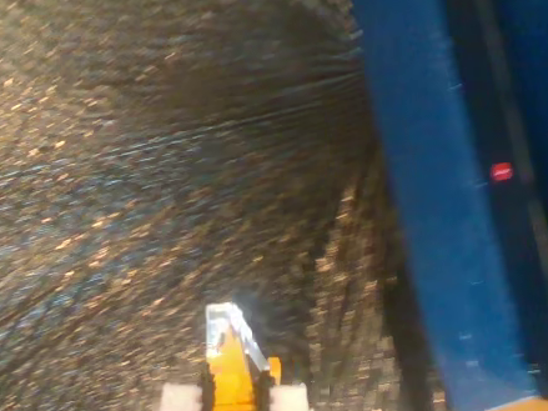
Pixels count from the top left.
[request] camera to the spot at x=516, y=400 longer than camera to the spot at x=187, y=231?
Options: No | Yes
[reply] Yes
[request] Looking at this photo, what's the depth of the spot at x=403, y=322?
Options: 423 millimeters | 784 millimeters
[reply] 423 millimeters
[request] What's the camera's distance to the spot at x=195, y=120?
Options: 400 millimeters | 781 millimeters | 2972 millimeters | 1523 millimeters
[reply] 400 millimeters
